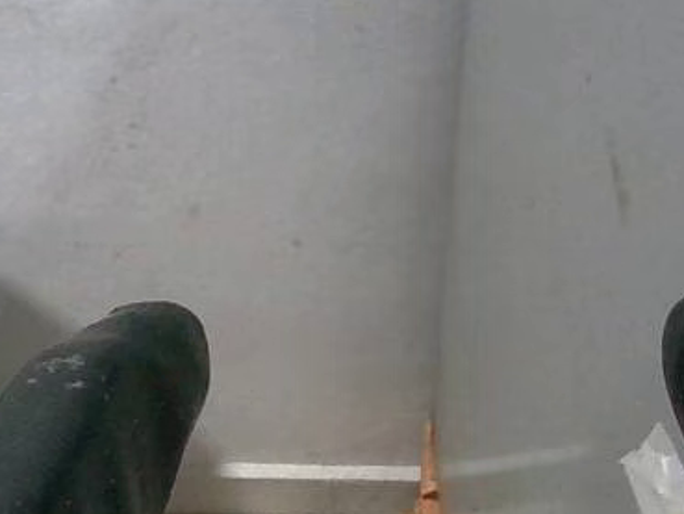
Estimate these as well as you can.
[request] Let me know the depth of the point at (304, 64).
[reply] roughly 60.2 centimetres
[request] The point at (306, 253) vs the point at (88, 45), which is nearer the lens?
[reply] the point at (88, 45)
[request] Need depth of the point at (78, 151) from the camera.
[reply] roughly 66.0 centimetres
